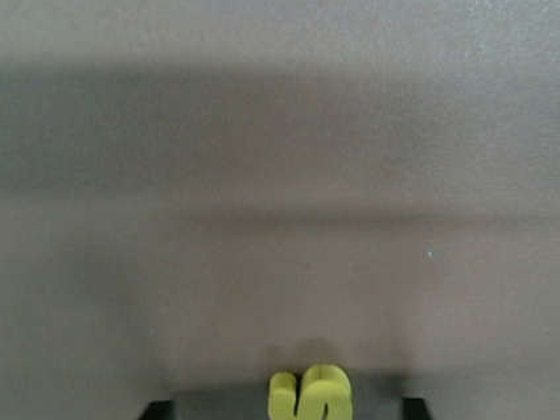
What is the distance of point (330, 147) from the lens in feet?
0.423

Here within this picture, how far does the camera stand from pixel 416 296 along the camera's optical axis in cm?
14.1

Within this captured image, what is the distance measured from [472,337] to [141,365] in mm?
97

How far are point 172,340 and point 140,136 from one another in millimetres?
59

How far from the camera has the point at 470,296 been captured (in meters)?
0.140

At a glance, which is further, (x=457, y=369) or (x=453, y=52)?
(x=457, y=369)

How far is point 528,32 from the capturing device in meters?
0.118

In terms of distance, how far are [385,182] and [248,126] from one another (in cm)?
3.7

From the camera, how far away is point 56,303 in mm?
147

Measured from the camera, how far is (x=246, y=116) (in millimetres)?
128

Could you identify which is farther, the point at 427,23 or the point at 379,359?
the point at 379,359

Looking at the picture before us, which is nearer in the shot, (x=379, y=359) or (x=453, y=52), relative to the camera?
(x=453, y=52)

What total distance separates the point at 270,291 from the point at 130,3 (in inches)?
3.13

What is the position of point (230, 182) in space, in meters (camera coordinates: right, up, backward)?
(-0.012, 0.007, -0.133)

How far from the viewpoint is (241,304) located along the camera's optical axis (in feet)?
0.473

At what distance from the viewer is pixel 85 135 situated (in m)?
0.132

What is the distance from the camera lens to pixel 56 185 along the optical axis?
0.447ft

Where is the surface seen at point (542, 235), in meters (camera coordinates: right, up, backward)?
(0.071, -0.007, -0.133)

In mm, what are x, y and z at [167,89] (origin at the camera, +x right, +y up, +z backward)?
(-27, 29, -127)

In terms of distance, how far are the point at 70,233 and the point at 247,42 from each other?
0.068 m

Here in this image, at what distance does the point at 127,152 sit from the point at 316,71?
0.168 feet
